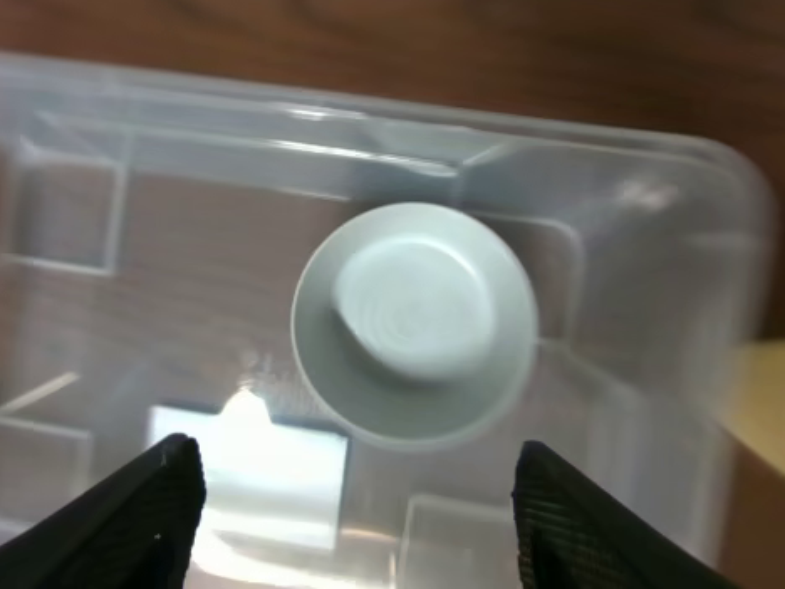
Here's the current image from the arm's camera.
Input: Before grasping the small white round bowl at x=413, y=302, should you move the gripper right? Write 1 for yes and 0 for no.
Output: 1
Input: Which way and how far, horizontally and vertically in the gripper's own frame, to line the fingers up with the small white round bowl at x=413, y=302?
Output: right by 3.4 cm, down by 6.5 cm
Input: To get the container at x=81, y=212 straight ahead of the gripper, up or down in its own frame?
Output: down
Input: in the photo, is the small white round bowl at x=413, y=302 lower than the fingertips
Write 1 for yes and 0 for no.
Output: 0
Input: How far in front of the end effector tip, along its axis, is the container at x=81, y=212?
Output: 25.4 cm
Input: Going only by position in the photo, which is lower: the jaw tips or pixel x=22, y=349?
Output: the jaw tips
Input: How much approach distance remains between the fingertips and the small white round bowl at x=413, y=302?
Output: 20.2 cm
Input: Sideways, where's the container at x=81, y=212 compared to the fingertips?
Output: left by 17.0 cm
